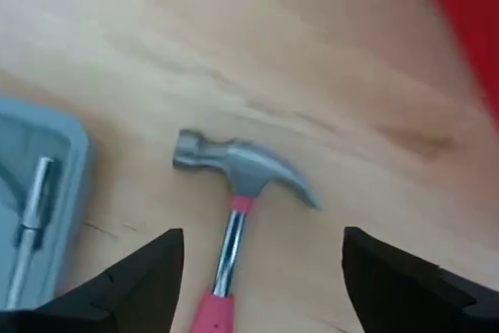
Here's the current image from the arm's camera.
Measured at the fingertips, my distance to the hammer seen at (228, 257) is 6.0 cm.
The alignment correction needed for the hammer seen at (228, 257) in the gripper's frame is 1.0 cm to the left and 3.7 cm down.
